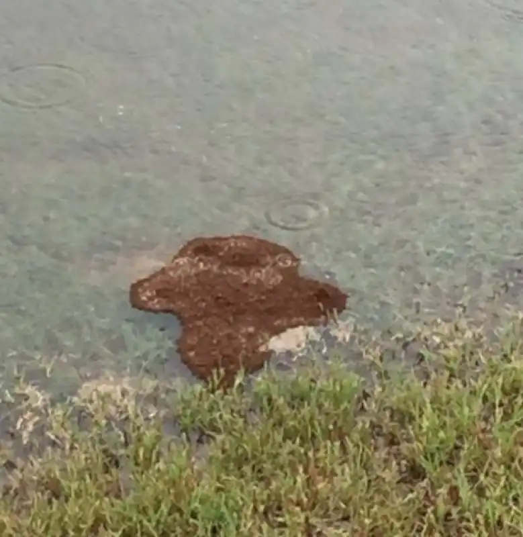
the brown floating mass end-to-end length (metres): 0.30
range to the brown floating mass (metres): 2.06
